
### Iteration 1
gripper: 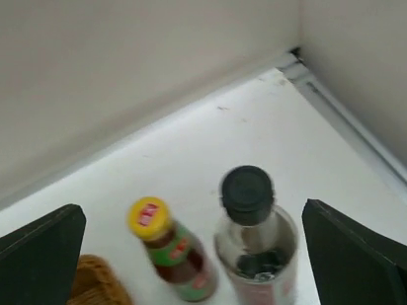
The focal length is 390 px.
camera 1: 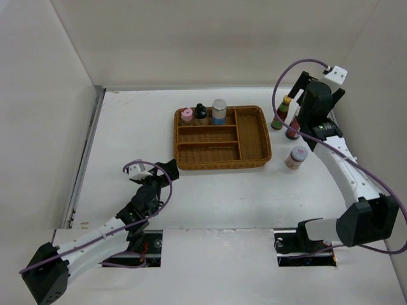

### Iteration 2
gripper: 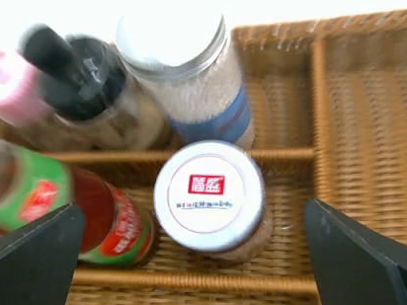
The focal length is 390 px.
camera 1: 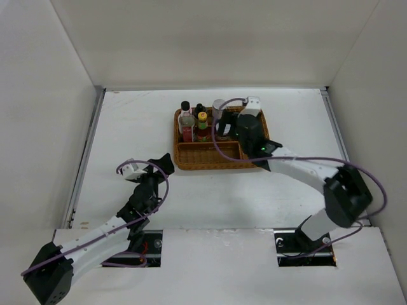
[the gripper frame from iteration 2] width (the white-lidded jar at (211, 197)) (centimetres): 6
